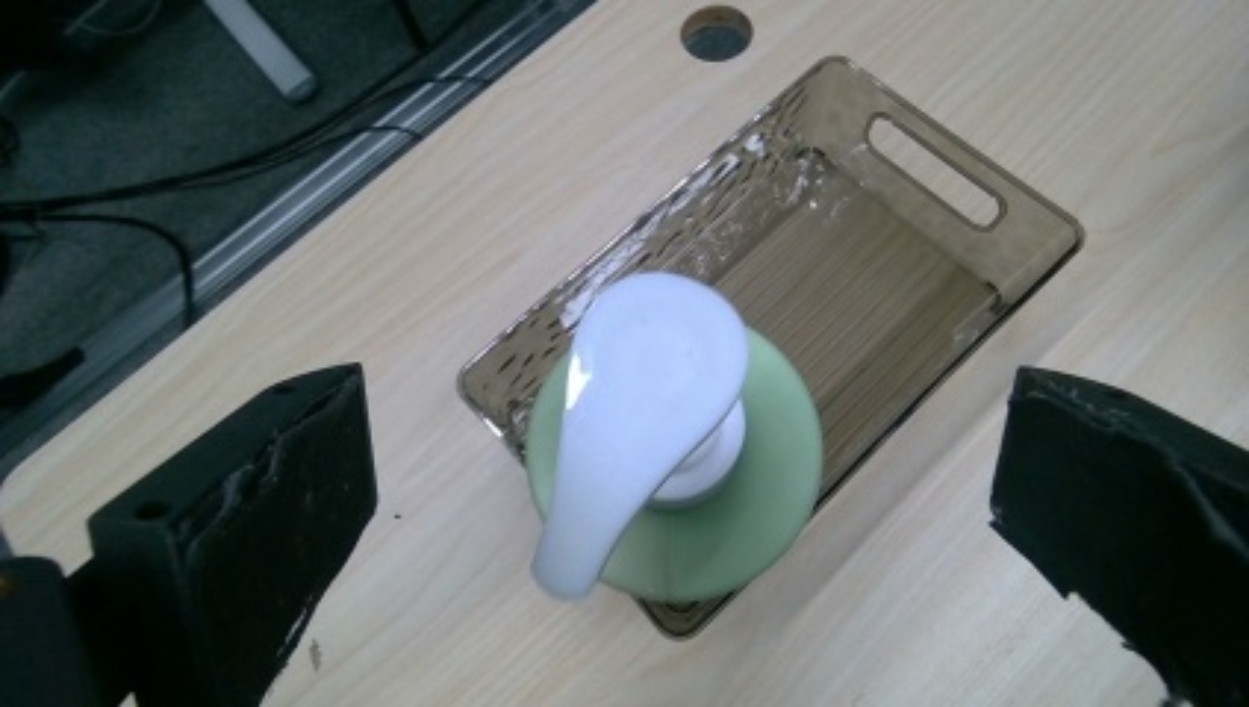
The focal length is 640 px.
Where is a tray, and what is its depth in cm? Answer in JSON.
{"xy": [873, 257], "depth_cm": 37.7}
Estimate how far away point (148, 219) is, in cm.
123.2
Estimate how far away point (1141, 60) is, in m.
0.401
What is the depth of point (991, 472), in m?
0.334
